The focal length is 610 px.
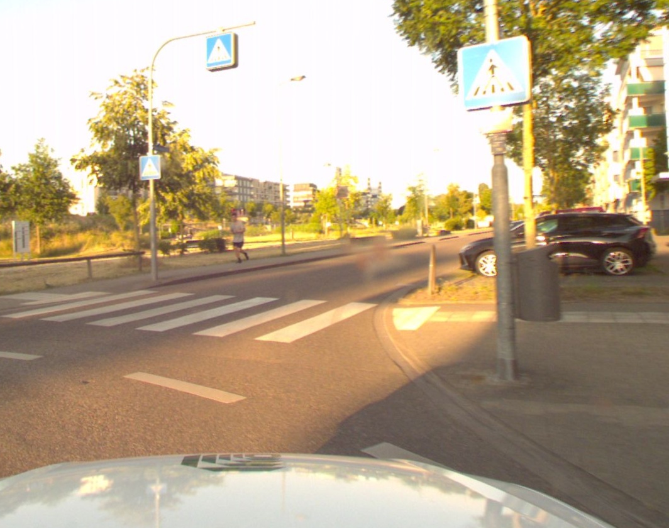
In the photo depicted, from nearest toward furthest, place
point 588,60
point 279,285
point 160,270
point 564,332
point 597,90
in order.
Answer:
point 564,332
point 588,60
point 279,285
point 160,270
point 597,90

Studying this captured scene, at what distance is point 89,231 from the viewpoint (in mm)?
43285

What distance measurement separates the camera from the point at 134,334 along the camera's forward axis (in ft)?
27.0

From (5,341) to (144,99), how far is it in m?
13.5

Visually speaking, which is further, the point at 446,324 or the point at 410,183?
the point at 410,183

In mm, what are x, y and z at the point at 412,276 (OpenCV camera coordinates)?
(1862, 302, 17083)

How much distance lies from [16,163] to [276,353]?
119ft

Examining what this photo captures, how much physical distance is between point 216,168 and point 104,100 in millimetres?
11960

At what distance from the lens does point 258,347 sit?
24.7 ft

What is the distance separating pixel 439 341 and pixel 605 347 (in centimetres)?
175

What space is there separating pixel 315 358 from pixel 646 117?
59.9m

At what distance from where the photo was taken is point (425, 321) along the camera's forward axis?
372 inches

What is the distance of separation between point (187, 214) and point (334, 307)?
2224 cm

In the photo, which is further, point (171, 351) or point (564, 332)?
point (564, 332)

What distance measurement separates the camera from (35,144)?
37.7 metres

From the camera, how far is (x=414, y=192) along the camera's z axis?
76639 mm

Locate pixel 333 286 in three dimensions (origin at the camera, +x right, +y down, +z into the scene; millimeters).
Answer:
(-198, 503, 14563)

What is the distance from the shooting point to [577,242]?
15.4m

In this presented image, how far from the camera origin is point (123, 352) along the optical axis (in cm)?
711

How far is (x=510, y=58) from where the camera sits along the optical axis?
597cm

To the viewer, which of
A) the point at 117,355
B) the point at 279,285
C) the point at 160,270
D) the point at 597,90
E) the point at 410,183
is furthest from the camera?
the point at 410,183

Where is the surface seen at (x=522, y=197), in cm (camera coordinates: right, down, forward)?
(328, -125, 1200)

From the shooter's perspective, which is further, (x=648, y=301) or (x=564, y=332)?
(x=648, y=301)
